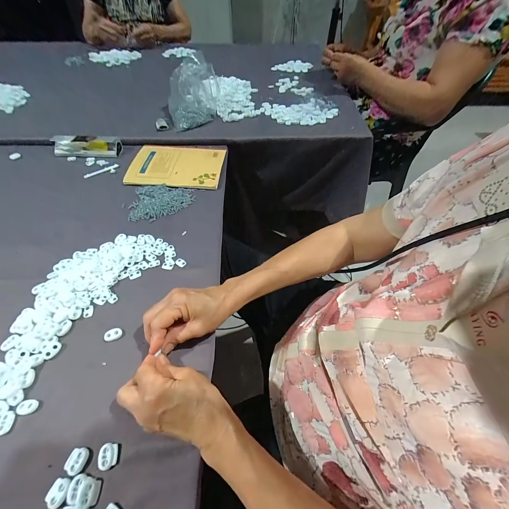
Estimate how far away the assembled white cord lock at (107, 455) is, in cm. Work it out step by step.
Endpoints: (108, 442), (108, 470)
Actual span ≈ 3.0 cm
Apparent span = 470 - 442 = 28 px
Focal length ≈ 240 px
Depth = focal length · actual span / apparent span = 240 · 3.0 / 28 = 25.7 cm
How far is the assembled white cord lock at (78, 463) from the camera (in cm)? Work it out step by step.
Endpoints: (84, 447), (70, 476)
Actual span ≈ 3.4 cm
Apparent span = √((84 - 70)² + (476 - 447)²) = 32 px
Depth = focal length · actual span / apparent span = 240 · 3.4 / 32 = 25.5 cm
